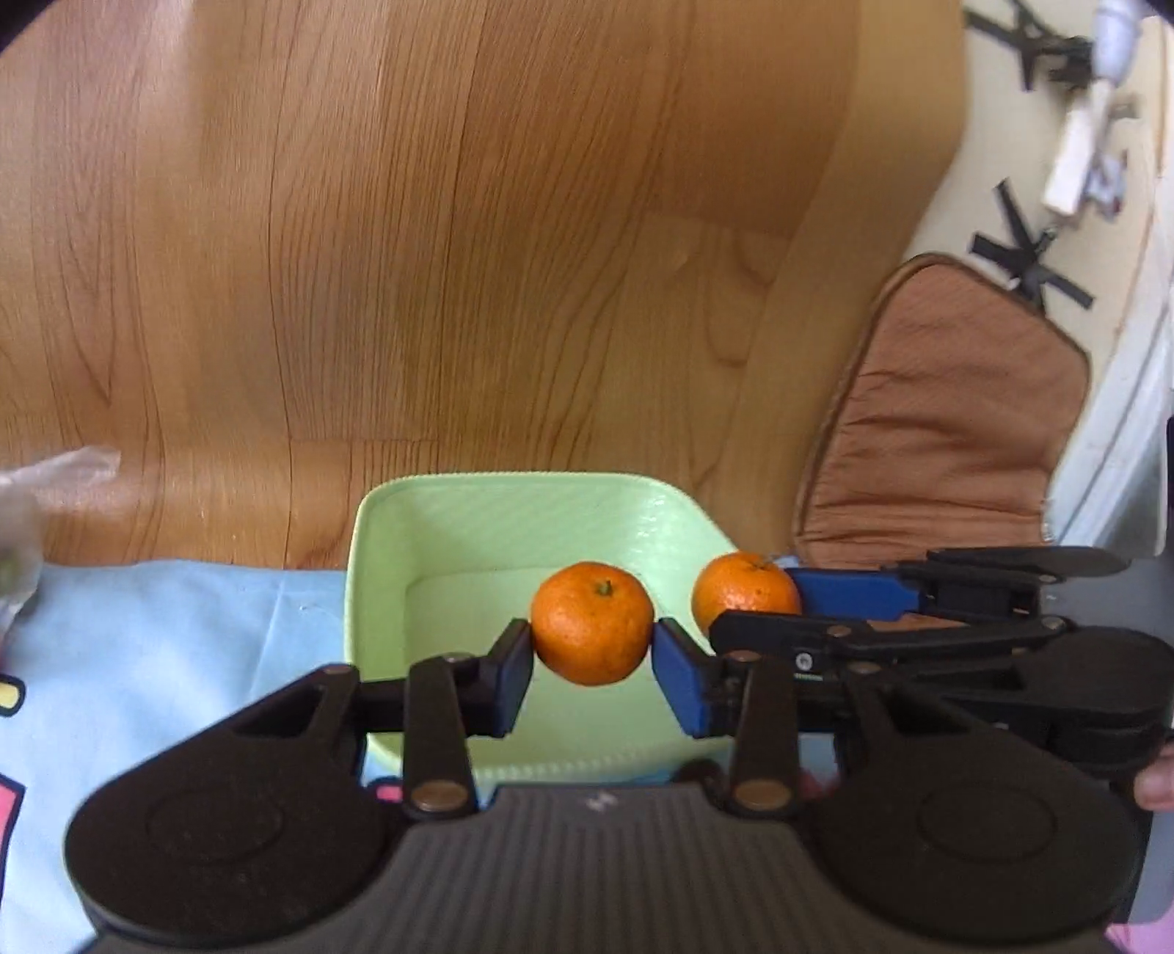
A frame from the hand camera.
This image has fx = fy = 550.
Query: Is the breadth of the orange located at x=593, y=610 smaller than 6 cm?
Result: yes
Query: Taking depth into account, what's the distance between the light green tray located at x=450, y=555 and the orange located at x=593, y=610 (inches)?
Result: About 6.3 in.
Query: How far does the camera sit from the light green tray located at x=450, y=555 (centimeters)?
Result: That's 27.0 cm.
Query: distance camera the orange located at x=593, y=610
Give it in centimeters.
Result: I'd estimate 13.0 cm.
